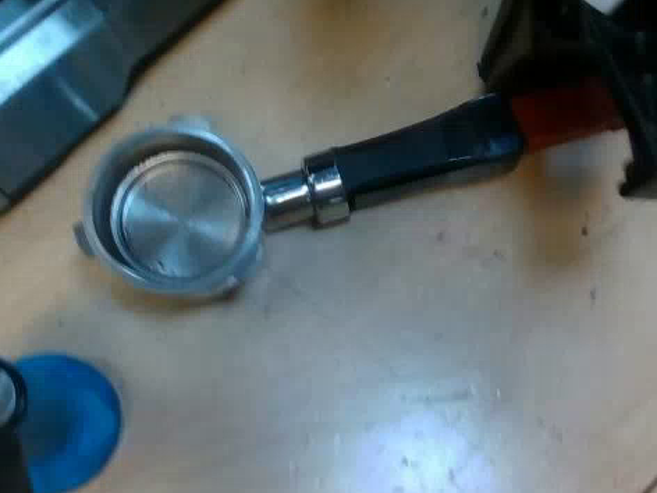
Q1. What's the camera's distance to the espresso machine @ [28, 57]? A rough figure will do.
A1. I'd estimate 287 millimetres.

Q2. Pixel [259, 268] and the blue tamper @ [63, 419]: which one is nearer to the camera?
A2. The blue tamper @ [63, 419], by the look of it.

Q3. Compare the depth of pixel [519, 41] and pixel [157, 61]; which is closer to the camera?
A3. Pixel [519, 41], it seems.

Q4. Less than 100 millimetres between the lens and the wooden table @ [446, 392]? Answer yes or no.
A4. No

